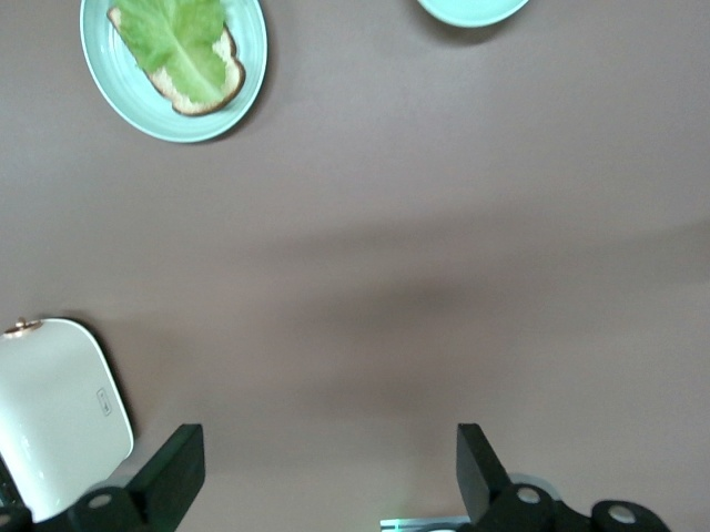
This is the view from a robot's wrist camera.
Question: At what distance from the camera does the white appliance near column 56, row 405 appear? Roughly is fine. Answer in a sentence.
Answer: From the look of it, the white appliance near column 56, row 405 is 0.50 m from the camera.

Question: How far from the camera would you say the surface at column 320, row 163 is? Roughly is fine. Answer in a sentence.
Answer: The camera sees the surface at column 320, row 163 at a depth of 0.50 m.

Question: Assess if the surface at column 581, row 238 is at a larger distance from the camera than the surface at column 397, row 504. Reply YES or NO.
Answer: NO.

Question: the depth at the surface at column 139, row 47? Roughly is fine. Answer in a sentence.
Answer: The surface at column 139, row 47 lies at roughly 0.44 m from the camera.

